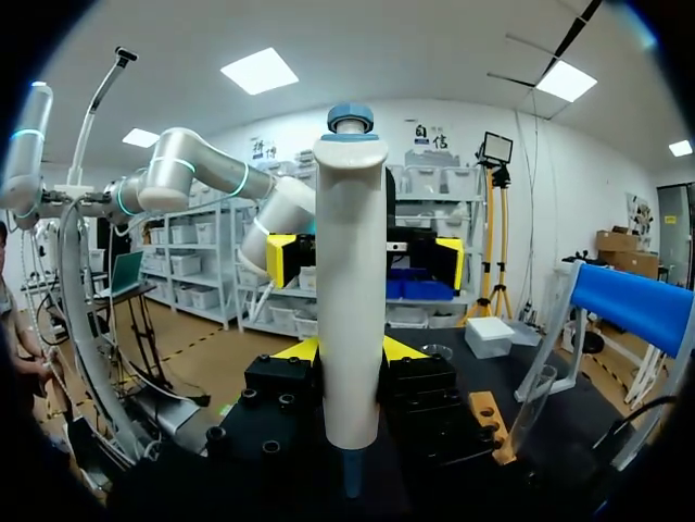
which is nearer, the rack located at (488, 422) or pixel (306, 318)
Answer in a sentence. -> That's the rack located at (488, 422).
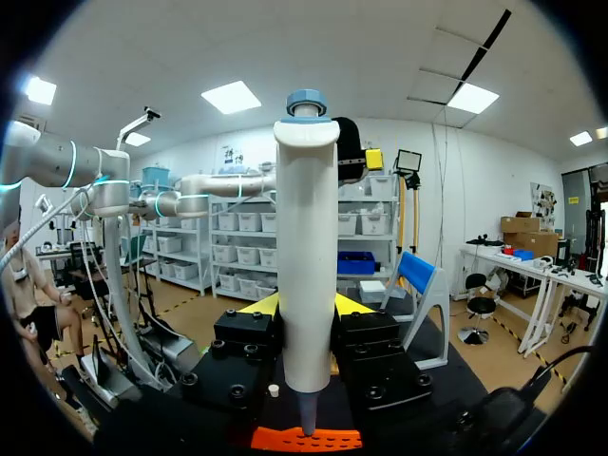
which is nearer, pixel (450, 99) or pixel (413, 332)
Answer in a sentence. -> That's pixel (413, 332).
